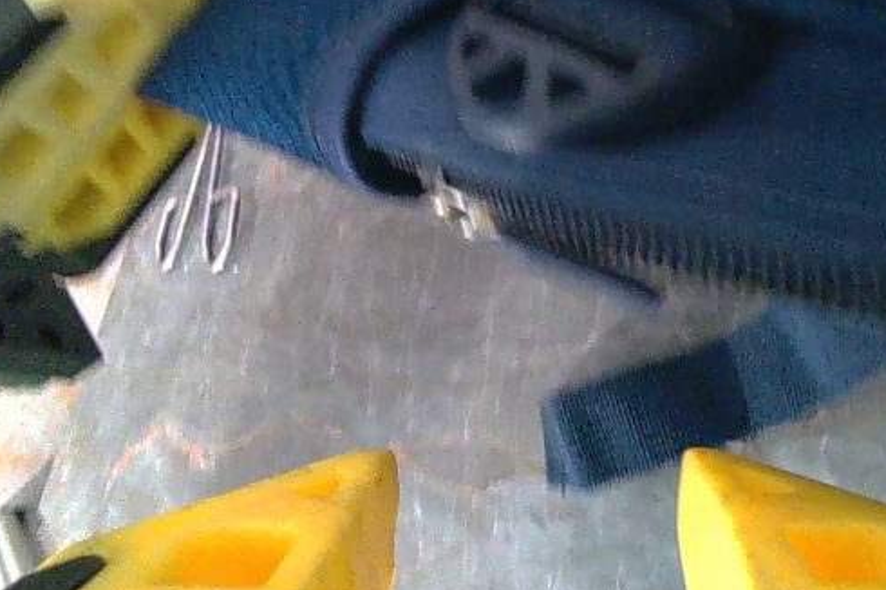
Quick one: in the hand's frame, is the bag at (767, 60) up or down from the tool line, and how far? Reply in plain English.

Moving 4.9 centimetres up aligns it.

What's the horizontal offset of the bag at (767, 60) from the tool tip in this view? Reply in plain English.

I'd say 3.1 centimetres right.

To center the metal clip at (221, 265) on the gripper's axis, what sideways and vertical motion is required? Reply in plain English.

The gripper should go 17.2 centimetres left and 11.9 centimetres down.

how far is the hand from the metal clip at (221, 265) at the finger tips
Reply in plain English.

It's 33.7 centimetres.

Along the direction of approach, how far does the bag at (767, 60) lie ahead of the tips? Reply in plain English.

About 2.9 centimetres along the axis.

